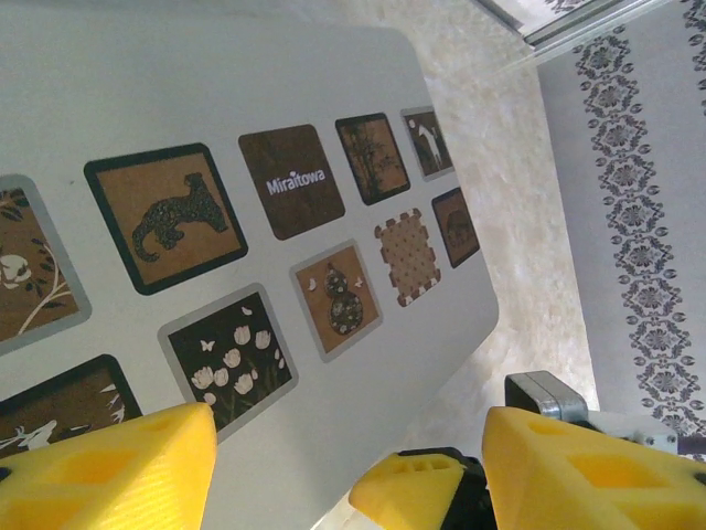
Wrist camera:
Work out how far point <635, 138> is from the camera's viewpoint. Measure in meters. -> 0.614 m or so.
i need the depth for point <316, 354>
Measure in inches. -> It's 6.3 in away.
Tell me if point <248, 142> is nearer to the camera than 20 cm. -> Yes
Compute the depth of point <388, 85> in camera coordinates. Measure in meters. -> Somewhere near 0.218 m.
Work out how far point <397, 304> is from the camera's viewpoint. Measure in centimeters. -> The camera is 19.5 cm from point <397, 304>.
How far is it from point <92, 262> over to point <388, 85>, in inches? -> Just about 6.5 in.
